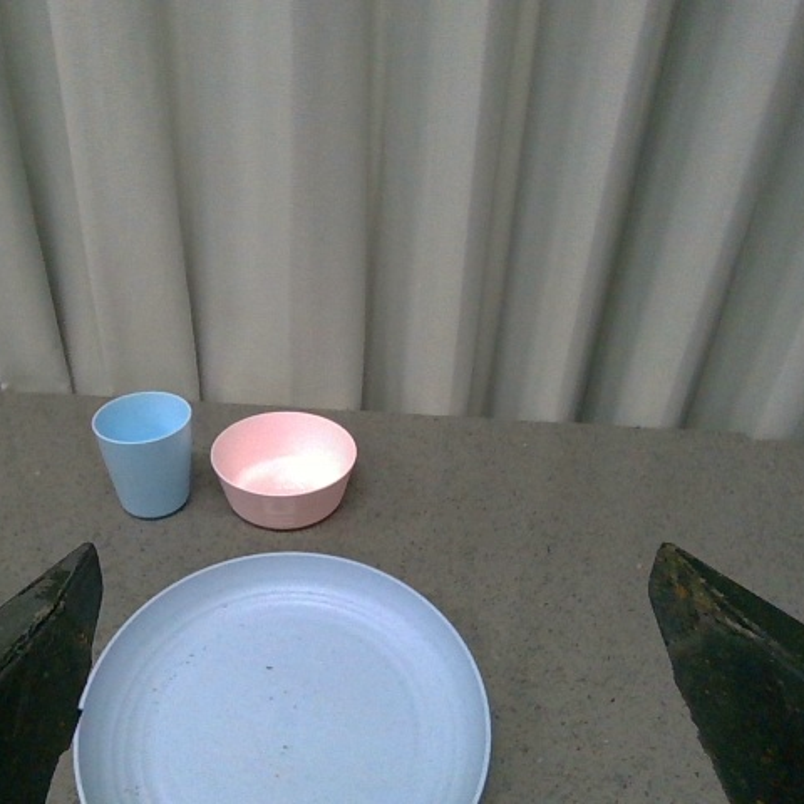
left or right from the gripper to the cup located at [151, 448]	Left.
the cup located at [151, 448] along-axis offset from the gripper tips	34.6 centimetres.
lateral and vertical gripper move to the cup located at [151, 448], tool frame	Left by 12.7 centimetres and down by 20.8 centimetres.
